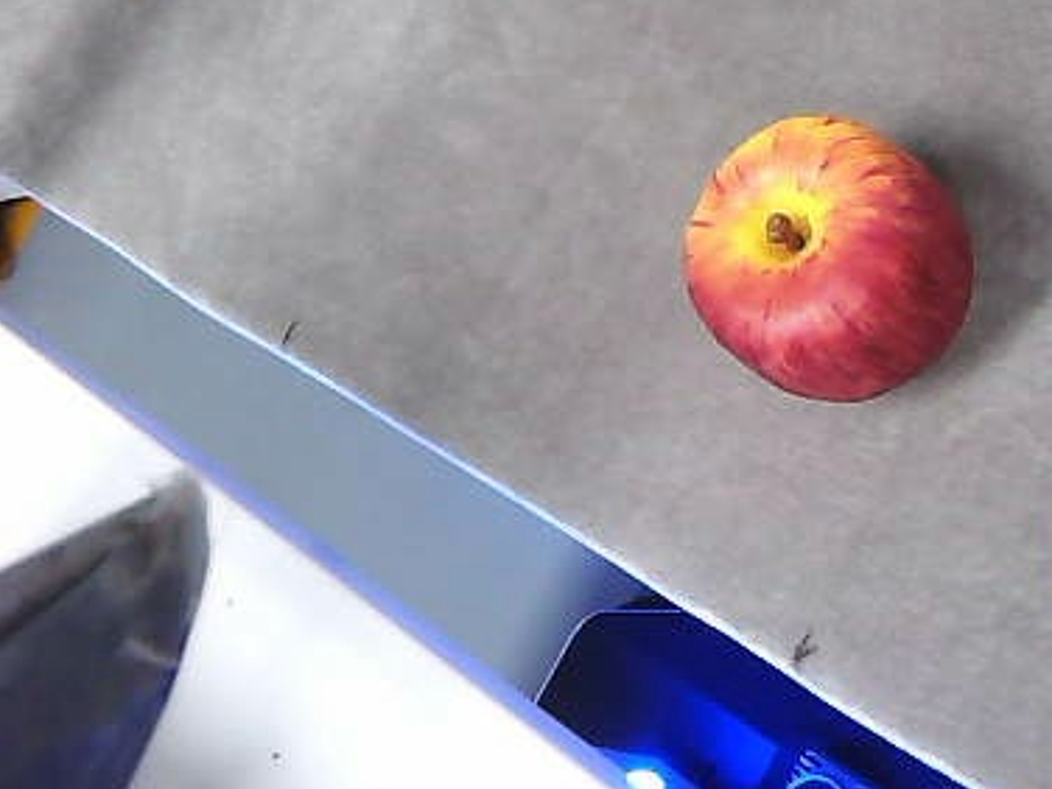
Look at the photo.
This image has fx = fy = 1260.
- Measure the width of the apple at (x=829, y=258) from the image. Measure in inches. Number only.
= 2.9
